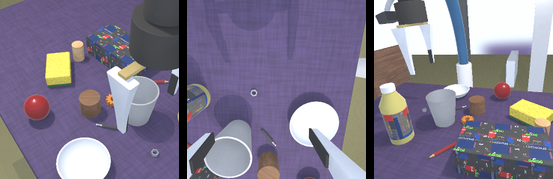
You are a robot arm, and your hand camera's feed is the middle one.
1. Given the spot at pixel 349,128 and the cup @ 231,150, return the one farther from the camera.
spot at pixel 349,128
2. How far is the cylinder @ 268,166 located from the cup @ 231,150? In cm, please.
8.3
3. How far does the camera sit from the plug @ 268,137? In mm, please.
290
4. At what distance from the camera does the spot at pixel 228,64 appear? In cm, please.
25.5
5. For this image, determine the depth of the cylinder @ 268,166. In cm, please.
26.5
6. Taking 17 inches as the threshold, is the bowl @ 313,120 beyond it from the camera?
Nope
